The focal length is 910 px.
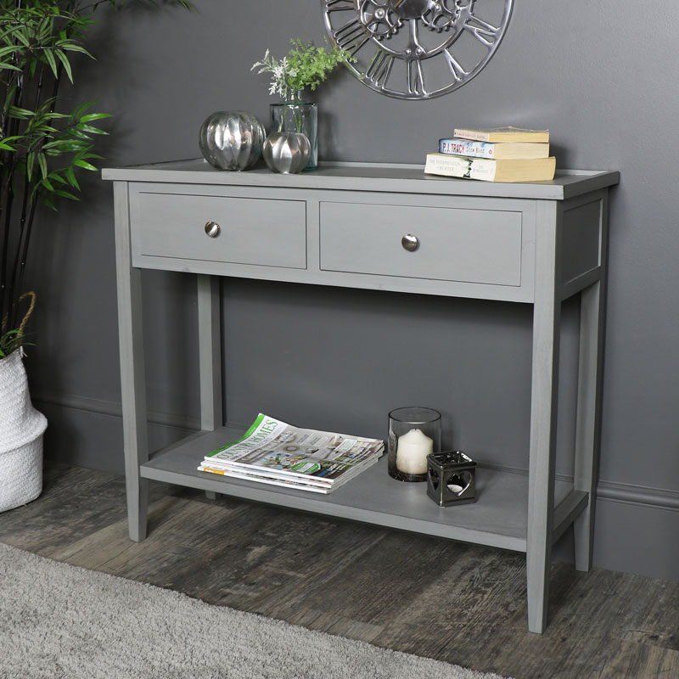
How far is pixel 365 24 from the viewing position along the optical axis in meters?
2.19

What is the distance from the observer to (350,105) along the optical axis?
225 centimetres

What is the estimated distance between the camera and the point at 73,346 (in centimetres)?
286

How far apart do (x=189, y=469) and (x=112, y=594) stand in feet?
1.17

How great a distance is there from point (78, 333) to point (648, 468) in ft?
5.66

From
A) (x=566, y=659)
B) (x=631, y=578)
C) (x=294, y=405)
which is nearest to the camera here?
(x=566, y=659)

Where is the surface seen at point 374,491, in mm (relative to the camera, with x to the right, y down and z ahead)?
(81, 346, 2080)

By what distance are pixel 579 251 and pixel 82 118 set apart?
1261 millimetres

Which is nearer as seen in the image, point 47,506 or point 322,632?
point 322,632

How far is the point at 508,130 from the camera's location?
74.0 inches

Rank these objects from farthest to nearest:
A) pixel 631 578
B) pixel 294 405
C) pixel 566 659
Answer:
pixel 294 405
pixel 631 578
pixel 566 659

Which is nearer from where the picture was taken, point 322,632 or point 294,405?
point 322,632

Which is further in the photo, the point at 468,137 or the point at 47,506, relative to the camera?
the point at 47,506

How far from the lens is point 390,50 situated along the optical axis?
2.17 meters

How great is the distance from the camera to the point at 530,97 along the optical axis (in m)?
2.05

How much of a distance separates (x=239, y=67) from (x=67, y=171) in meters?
0.53

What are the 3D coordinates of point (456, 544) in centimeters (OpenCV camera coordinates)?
(29, 51, 227)

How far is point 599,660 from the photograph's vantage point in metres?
1.77

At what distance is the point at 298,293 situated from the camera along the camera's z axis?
244 centimetres

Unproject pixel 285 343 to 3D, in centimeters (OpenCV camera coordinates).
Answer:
(-15, 1, 249)

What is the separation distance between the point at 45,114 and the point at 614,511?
1713 mm

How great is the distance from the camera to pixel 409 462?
212 centimetres

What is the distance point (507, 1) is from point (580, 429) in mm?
977
